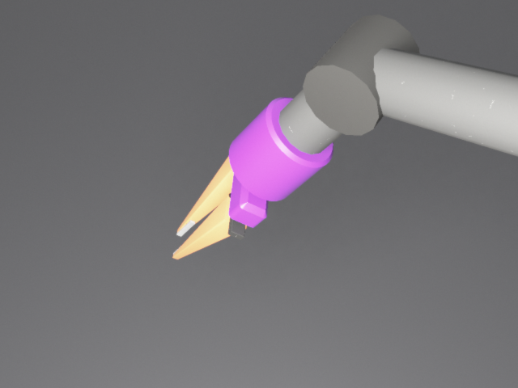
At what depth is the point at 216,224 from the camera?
0.58 meters

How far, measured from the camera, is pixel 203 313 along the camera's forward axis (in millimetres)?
924

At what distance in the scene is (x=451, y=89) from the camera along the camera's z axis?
1.354ft

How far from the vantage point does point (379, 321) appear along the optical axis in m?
0.90

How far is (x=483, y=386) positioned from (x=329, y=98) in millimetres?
521

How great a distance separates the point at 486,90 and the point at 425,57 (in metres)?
0.06

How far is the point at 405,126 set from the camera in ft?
3.71

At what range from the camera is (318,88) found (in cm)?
47.3

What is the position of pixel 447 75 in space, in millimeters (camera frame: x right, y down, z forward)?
(112, -71, 419)

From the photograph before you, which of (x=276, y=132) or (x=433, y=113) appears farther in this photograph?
(x=276, y=132)

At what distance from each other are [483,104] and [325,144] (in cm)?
14.4

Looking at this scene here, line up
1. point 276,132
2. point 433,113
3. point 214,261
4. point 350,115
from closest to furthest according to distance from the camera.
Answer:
point 433,113
point 350,115
point 276,132
point 214,261

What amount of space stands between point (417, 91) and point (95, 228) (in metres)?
0.69

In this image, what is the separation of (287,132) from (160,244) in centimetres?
52.4

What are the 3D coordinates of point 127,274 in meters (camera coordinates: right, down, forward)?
(-0.182, 0.111, 0.969)

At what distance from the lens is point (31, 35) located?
1336 mm

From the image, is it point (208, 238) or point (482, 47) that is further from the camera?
point (482, 47)

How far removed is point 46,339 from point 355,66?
63.1 cm

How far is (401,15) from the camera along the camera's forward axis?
4.338 ft

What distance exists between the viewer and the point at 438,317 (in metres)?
0.90

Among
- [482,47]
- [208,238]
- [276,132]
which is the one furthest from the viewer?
[482,47]

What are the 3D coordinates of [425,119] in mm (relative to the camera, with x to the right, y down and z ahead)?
(102, -46, 432)

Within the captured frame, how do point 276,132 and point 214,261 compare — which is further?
point 214,261
